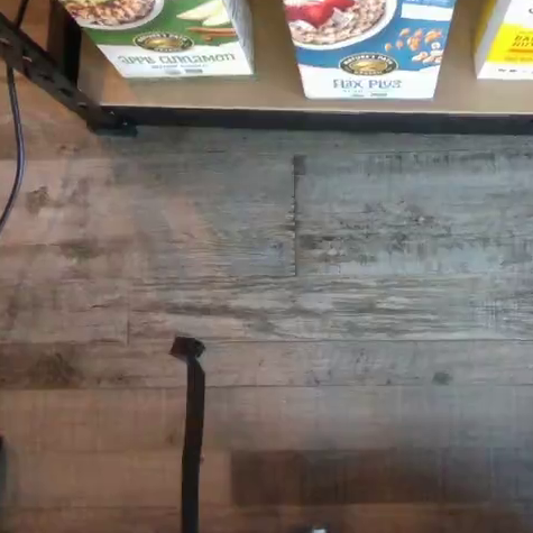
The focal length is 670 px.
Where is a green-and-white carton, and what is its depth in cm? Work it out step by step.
Pixel: (153, 36)
Edge pixels: (90, 36), (250, 36)
Size in the image = 250 - 90 = 160 px
Actual size ≈ 13.5 cm
Depth = focal length * actual size / size in the image = 670 * 13.5 / 160 = 56.5 cm
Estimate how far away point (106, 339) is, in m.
0.726
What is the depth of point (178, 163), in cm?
73.8
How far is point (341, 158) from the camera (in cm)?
73.5
